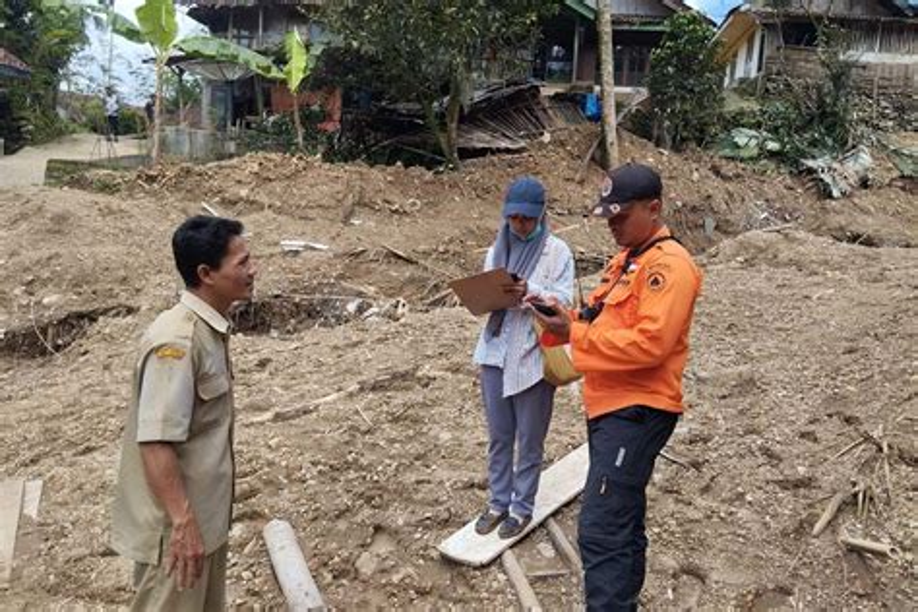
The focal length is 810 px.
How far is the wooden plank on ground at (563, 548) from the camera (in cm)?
351.8
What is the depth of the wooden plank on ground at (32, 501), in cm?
428.5
